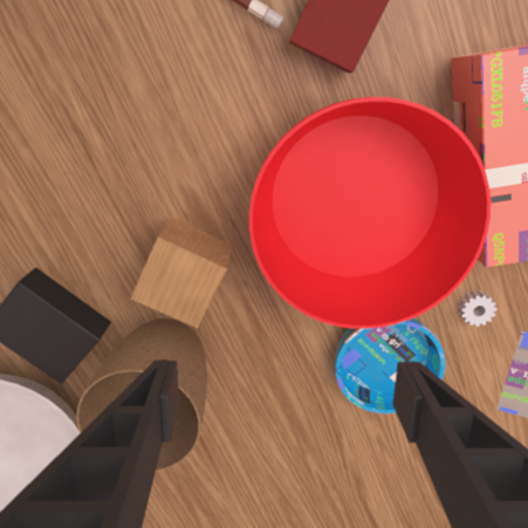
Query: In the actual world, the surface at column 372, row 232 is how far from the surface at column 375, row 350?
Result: 10 cm
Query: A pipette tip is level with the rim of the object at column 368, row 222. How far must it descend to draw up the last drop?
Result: 5 cm
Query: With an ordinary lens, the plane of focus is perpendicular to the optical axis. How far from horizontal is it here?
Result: 21 deg
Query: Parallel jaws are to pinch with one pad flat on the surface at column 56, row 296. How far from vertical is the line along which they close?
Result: 90 deg
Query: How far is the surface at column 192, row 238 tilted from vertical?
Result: 0 deg
